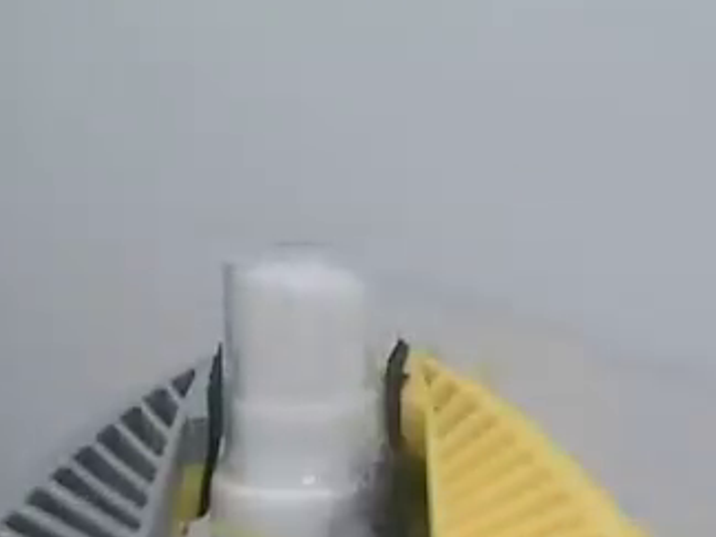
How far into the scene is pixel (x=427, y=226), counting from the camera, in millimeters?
493 millimeters
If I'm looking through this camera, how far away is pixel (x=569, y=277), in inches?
17.8 inches
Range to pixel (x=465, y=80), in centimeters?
47.6 centimeters
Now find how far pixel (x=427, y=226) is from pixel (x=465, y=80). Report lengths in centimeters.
7.3 centimeters
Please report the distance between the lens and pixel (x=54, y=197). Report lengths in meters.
0.655 meters
